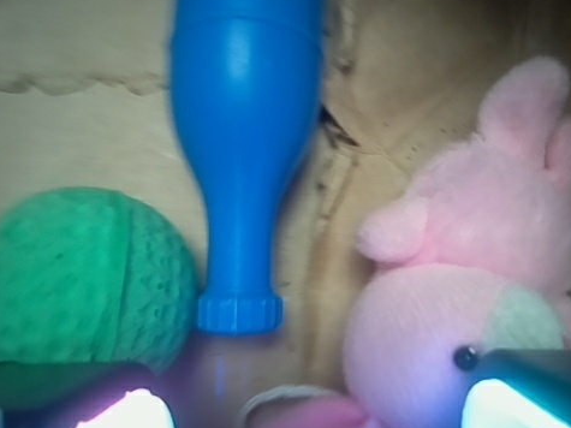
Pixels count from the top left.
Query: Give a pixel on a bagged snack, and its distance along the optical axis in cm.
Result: I don't see any bagged snack in this image.
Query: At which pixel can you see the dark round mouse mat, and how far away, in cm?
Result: The camera can't see the dark round mouse mat from here.
